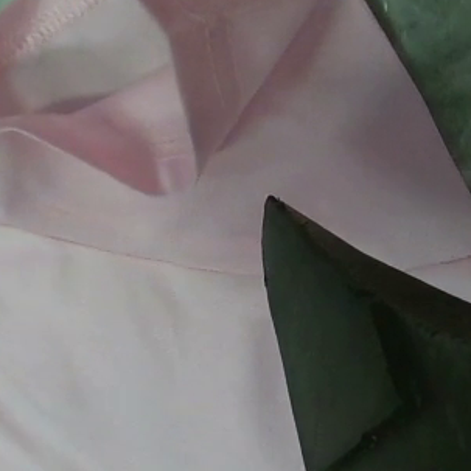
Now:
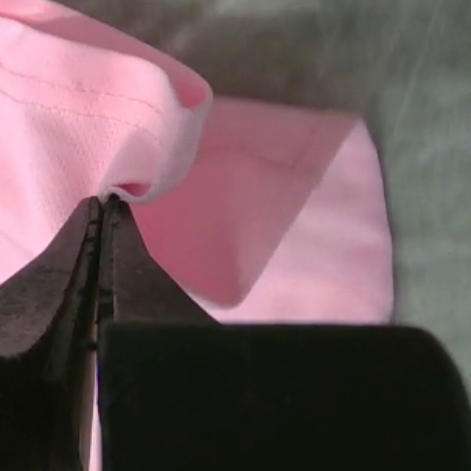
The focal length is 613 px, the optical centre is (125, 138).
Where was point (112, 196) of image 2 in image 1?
moved
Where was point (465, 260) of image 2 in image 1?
out of view
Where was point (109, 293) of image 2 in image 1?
on the gripper
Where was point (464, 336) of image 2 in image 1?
out of view
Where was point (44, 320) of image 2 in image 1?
on the gripper
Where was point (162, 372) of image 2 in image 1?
on the gripper
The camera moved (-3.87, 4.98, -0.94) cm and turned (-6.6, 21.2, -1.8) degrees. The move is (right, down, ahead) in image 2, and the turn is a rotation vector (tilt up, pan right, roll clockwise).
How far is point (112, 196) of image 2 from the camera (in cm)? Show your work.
Match in image 1: it moved, so can't triangulate
Depth ~ 14.7 cm
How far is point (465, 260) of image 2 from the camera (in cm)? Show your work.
Match in image 1: out of view, so can't triangulate
Depth ~ 21.2 cm
